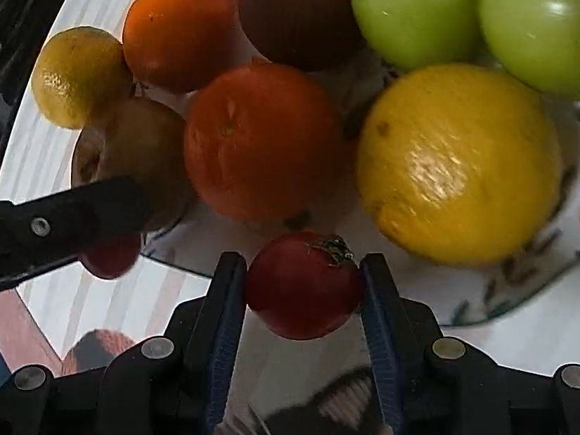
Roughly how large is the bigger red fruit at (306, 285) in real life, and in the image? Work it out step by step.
True size ≈ 2.9 cm
Endpoints: (267, 244), (342, 322)
Size in pixels = √((342 - 267)² + (322 - 244)²) = 108 px
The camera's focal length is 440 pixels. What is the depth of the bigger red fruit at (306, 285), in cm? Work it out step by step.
Depth = focal length · true size / size in pixels = 440 · 2.9 / 108 = 11.8 cm
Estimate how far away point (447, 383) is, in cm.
6.7
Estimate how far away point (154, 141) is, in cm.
18.0
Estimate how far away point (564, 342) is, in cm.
12.8
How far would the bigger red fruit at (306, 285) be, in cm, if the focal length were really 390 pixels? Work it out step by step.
Depth = focal length · true size / size in pixels = 390 · 2.9 / 108 = 10.5 cm
